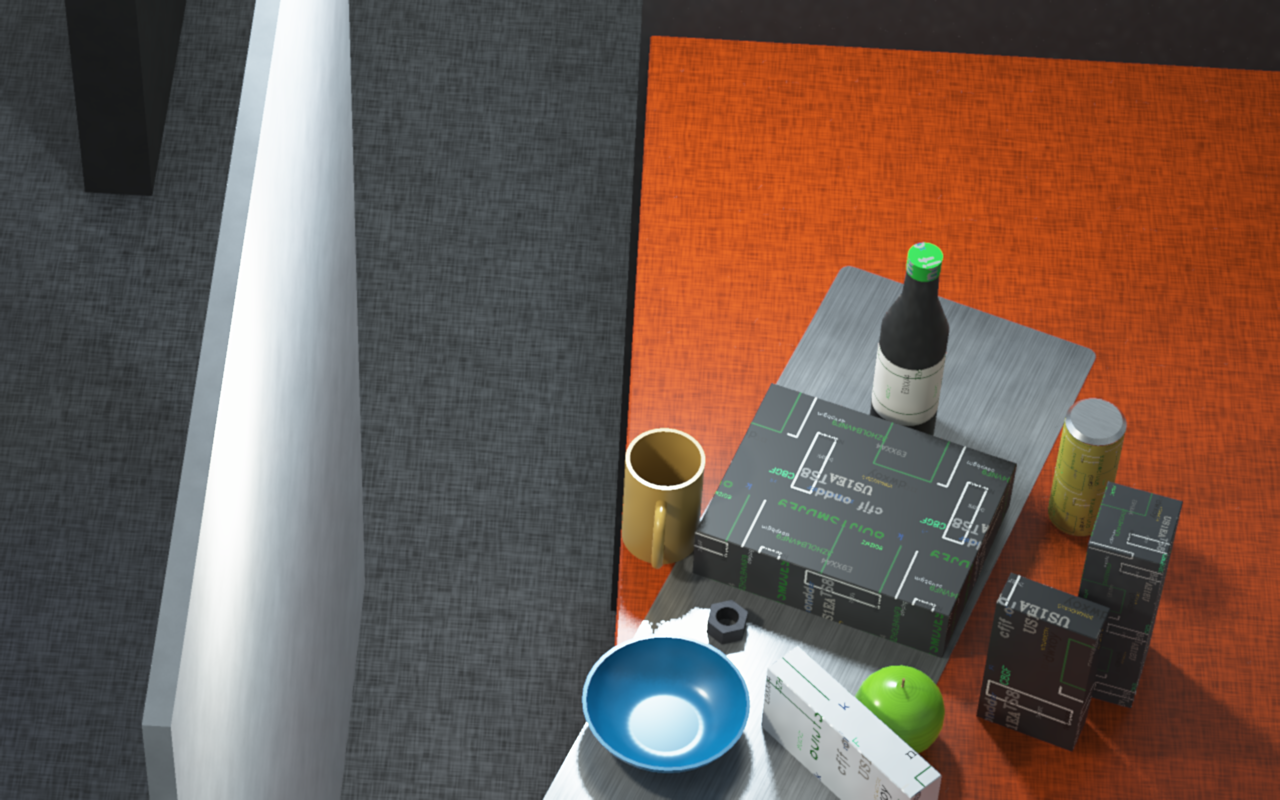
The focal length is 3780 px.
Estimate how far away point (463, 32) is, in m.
5.083
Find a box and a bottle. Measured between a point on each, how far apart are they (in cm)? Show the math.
Box: pixel (1042, 661), depth ≈ 312.9 cm
Bottle: pixel (913, 347), depth ≈ 329.8 cm
Offset in the image plane ≈ 27.8 cm
Depth offset = 329.8 − 312.9 = 16.9 cm
Total distance = √(offset in the image plane² + depth offset²) = √(27.8² + 16.9²) = 32.5 cm
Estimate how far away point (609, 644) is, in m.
4.425
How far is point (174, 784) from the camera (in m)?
2.662
